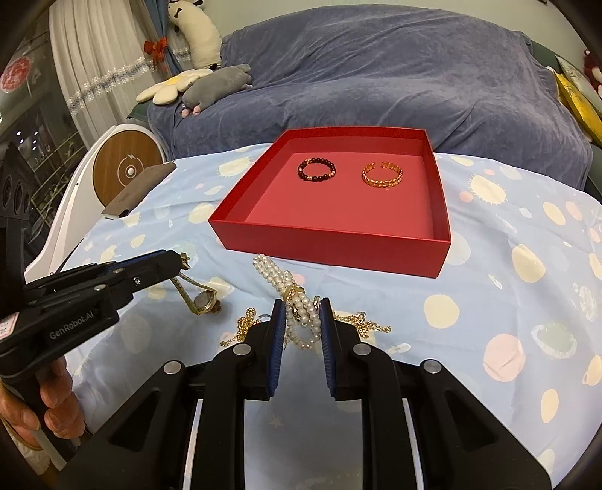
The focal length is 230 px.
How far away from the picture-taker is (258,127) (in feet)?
2.810

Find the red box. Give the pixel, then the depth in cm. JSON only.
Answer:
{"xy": [331, 245], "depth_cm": 20.1}

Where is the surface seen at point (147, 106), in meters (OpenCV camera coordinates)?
(-0.885, -0.798, 0.938)

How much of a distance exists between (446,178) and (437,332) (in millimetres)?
227

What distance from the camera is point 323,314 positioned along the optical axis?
0.341 ft

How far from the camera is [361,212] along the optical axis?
0.879 feet

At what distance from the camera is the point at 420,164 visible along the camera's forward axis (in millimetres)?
309

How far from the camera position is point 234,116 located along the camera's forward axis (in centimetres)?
86.9

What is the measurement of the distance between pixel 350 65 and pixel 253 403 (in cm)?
124.2

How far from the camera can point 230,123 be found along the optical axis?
884 millimetres

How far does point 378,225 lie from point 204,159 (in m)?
0.456

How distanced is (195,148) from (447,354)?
1232 millimetres

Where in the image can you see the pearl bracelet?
(297, 305)

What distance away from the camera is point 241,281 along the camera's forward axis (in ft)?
0.756

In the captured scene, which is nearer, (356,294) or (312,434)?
(312,434)

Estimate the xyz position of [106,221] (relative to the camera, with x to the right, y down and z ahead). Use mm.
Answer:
(-478, -58, 419)

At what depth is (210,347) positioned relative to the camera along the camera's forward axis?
0.189 metres

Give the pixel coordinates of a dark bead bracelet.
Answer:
(317, 170)

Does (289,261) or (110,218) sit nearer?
(289,261)

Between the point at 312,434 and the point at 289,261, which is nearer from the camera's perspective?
the point at 312,434
